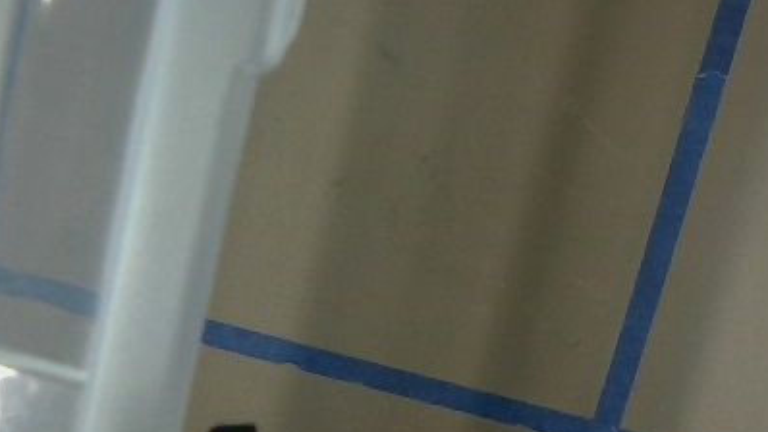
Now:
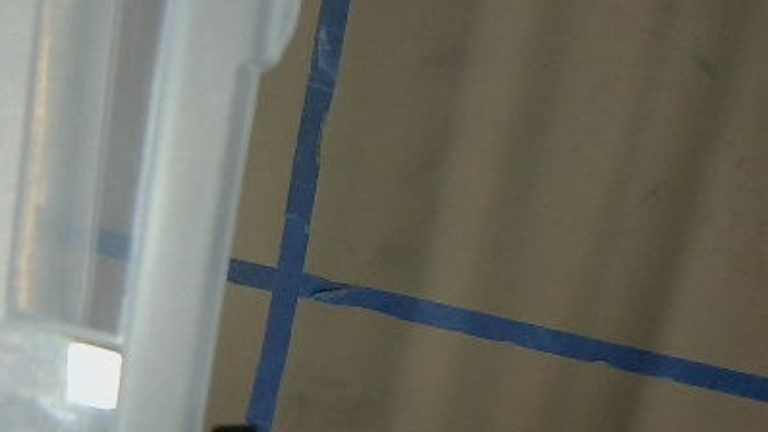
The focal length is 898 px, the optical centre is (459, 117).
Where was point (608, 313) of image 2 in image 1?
[296, 311]
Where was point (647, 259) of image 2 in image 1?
[334, 255]
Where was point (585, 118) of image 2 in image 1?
[266, 105]
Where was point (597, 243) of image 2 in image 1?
[282, 237]
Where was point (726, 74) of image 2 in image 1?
[407, 63]
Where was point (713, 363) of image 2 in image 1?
[405, 368]
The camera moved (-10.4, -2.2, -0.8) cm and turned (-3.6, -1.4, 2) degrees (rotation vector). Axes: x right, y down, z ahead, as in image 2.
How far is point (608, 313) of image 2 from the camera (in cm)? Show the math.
In image 1: (296, 311)
Lens distortion: small
With the camera's turn undone = (296, 311) rotated by (3.6, 1.4, -2) degrees = (326, 257)
Disparity in x = 326 - 608 = -282 px
Pixels from centre = 326 - 459 = -133 px
Depth = (focal length × move right - pixels from centre × move ahead) / disparity = (898 × (-10.4) - (-133) × (-0.8)) / (-282) = (-9339.2 - 106.4) / (-282) = -9445.6 / (-282) = 33.5 cm
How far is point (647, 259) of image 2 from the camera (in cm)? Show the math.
In image 1: (334, 255)
Lens distortion: small
With the camera's turn undone = (334, 255) rotated by (3.6, 1.4, -2) degrees = (361, 201)
Disparity in x = 361 - 647 = -286 px
Pixels from centre = 361 - 459 = -98 px
Depth = (focal length × move right - pixels from centre × move ahead) / disparity = (898 × (-10.4) - (-98) × (-0.8)) / (-286) = (-9339.2 - 78.4) / (-286) = -9417.6 / (-286) = 32.9 cm
